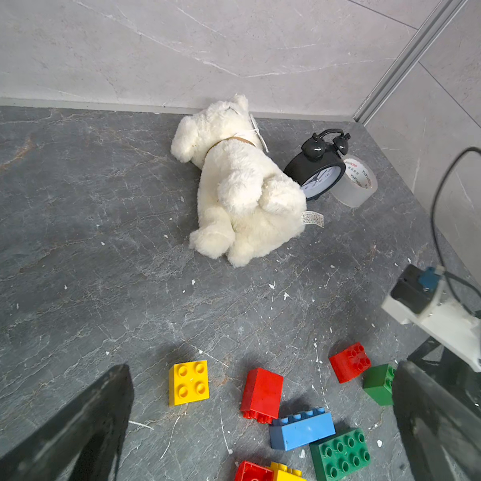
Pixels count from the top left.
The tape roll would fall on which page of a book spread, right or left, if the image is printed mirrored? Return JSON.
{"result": "left"}
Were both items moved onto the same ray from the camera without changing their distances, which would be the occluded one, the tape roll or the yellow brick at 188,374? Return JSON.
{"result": "the tape roll"}
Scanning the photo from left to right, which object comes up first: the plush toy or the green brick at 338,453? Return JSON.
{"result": "the plush toy"}
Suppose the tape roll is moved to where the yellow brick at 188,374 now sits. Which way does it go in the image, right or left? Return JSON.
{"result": "left"}
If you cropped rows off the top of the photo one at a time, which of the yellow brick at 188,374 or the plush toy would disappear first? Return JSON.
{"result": "the plush toy"}
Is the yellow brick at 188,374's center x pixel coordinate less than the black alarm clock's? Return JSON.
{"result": "yes"}
